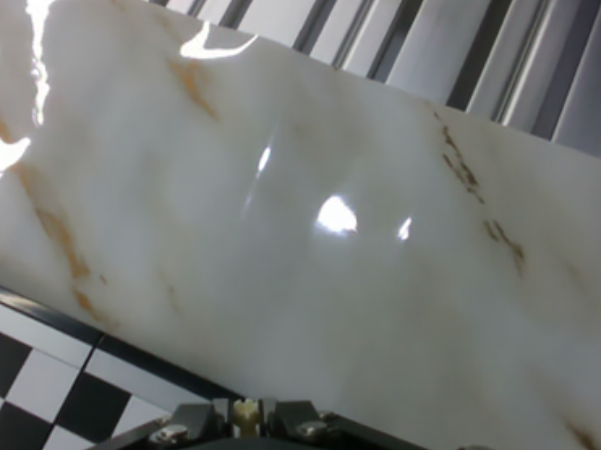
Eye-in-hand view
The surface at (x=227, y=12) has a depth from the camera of 366 mm.
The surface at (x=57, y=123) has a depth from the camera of 346 mm.
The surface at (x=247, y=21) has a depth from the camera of 364 mm.
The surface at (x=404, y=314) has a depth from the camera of 312 mm.
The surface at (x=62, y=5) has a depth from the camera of 368 mm.
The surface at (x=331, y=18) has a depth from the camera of 363 mm.
